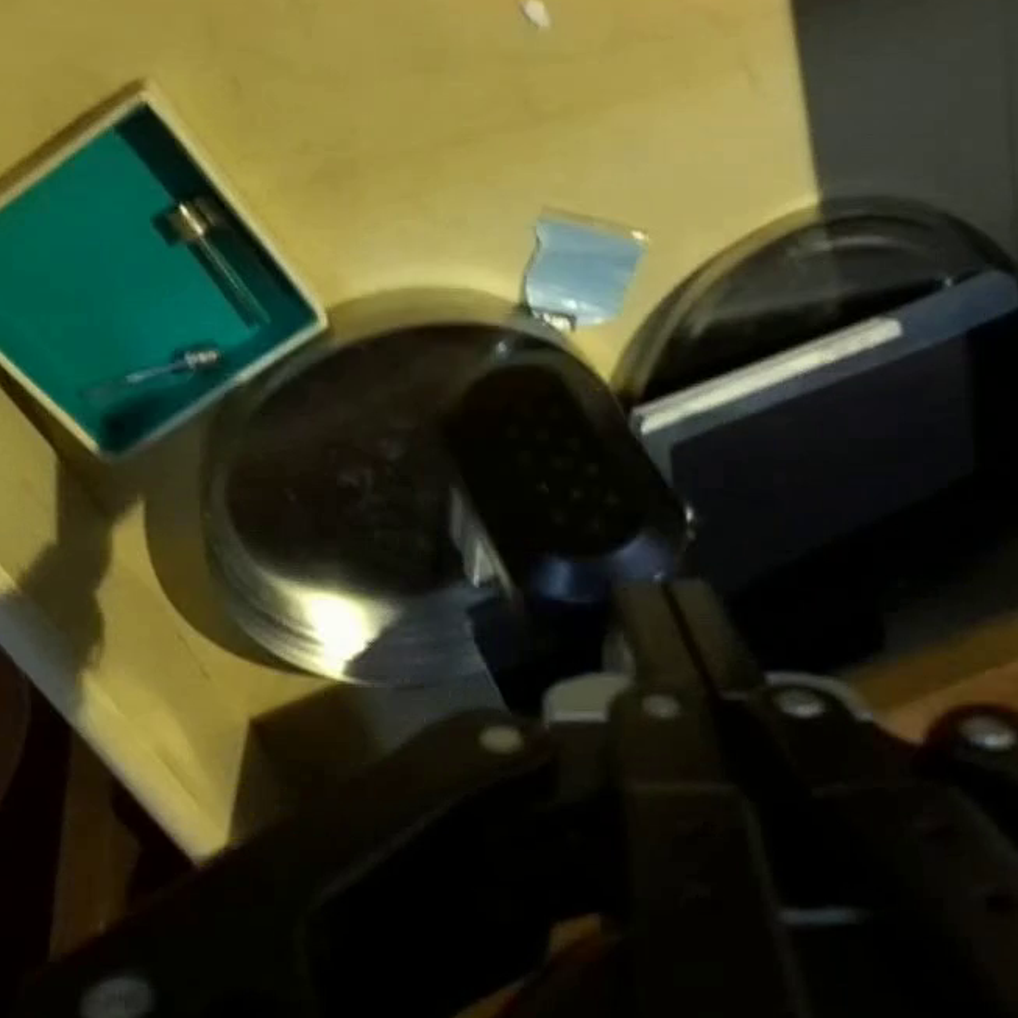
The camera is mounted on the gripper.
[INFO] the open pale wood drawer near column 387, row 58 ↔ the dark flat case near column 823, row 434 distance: 16 centimeters.
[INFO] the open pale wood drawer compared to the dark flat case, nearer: The open pale wood drawer.
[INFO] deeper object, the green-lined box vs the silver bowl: The silver bowl.
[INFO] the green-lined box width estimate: 7 centimeters.
